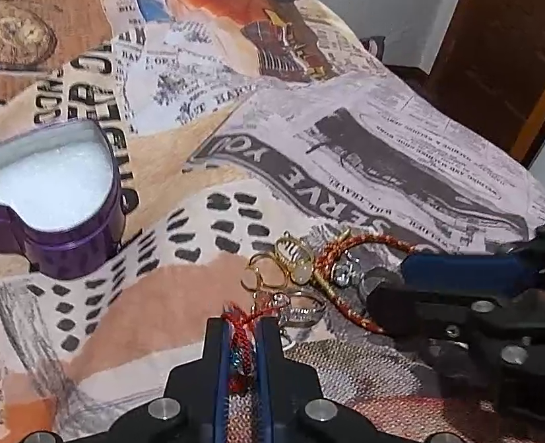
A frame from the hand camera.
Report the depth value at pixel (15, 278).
about 17.7 cm
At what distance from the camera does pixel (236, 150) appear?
about 22.6 cm
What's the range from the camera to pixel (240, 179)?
about 20.6 cm
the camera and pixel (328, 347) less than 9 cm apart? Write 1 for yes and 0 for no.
0
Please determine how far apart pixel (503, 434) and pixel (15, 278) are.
about 22.6 cm
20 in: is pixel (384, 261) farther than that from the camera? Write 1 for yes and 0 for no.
0
